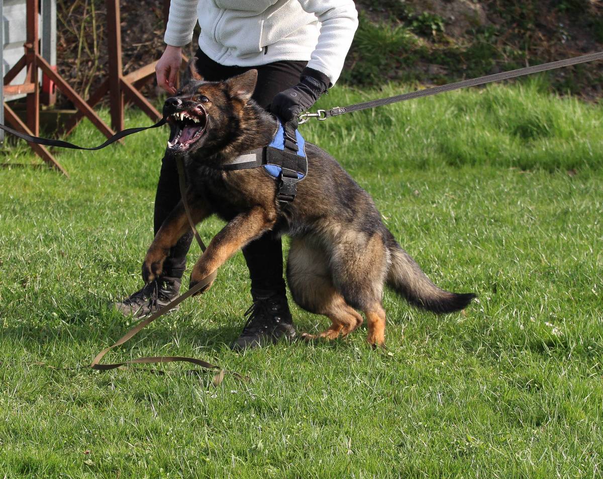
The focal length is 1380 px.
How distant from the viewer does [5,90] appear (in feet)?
48.8

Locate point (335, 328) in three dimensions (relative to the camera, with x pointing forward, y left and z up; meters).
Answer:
(7.93, -0.20, -0.51)

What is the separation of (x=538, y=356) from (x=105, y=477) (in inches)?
114

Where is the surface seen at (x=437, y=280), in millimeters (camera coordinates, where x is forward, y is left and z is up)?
(9242, -915, -273)

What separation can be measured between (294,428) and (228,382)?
0.80 metres

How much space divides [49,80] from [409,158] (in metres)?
4.89

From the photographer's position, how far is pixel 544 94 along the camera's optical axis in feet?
60.9

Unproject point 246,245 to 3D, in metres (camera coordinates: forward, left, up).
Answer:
(7.16, 0.29, -0.03)

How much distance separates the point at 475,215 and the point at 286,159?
559cm

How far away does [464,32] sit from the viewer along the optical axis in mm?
21500

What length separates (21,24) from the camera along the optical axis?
16.3 metres

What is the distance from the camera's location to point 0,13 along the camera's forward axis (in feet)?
28.9

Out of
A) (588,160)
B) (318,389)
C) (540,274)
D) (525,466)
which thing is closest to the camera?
(525,466)

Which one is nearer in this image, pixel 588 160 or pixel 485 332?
pixel 485 332

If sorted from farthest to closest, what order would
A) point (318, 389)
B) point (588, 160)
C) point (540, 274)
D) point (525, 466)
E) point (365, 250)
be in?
point (588, 160) > point (540, 274) > point (365, 250) > point (318, 389) > point (525, 466)

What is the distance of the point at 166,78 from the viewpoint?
7.79 metres

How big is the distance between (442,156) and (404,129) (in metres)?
0.72

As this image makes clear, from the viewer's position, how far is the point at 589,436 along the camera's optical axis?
218 inches

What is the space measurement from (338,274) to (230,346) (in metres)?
0.69

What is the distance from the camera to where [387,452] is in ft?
17.5

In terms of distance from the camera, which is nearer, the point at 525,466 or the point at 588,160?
the point at 525,466

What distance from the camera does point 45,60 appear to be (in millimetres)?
17656

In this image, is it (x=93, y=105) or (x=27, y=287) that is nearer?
(x=27, y=287)
